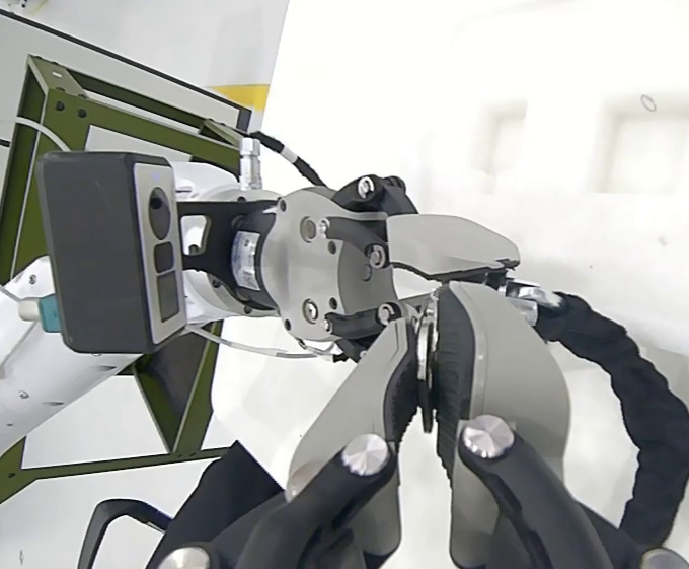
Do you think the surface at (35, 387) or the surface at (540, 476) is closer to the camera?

surface at (540, 476)

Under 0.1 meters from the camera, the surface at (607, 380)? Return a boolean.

false

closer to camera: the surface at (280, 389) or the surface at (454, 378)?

surface at (454, 378)

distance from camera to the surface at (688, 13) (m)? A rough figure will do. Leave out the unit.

0.21

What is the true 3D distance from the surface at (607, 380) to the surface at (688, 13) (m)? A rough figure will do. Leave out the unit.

0.20

